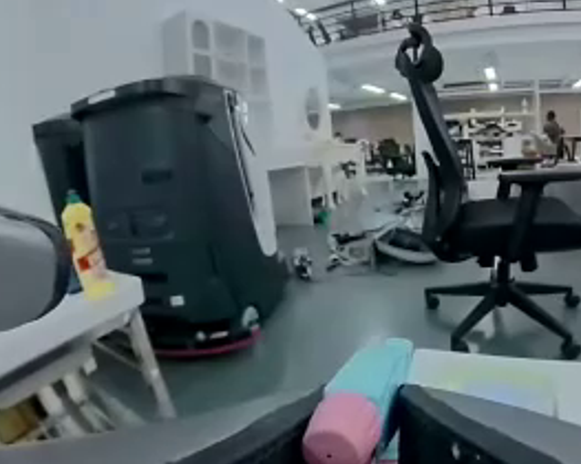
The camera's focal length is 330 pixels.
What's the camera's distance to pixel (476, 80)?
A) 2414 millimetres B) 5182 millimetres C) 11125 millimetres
B

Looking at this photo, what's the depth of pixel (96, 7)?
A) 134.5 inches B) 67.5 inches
B

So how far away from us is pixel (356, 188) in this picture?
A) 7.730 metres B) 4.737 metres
B

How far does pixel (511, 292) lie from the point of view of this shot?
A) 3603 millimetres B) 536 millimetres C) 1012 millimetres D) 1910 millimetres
C

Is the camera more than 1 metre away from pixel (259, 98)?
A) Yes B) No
A

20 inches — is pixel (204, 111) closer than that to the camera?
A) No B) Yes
A

